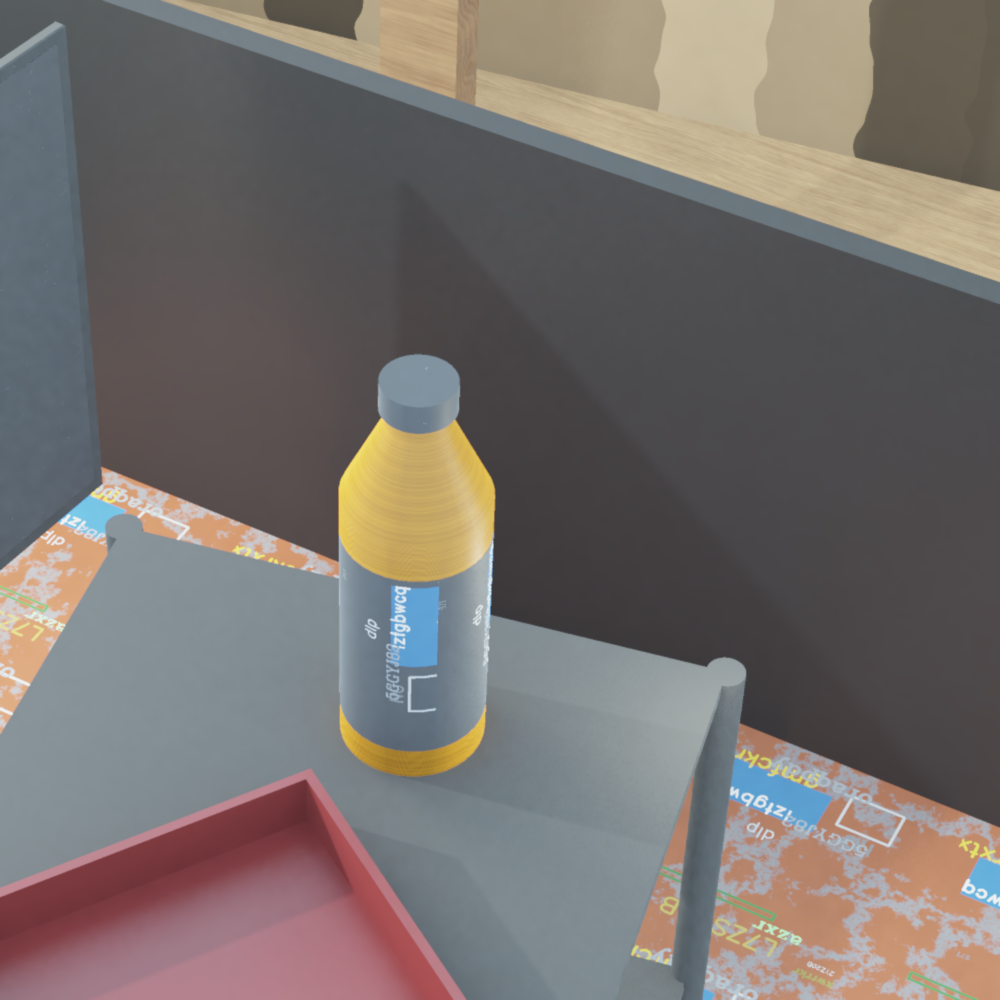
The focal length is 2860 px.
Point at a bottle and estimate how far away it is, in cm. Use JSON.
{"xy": [415, 579], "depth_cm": 108.1}
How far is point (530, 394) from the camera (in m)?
1.924
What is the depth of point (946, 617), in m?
1.863
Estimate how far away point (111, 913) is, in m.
1.096
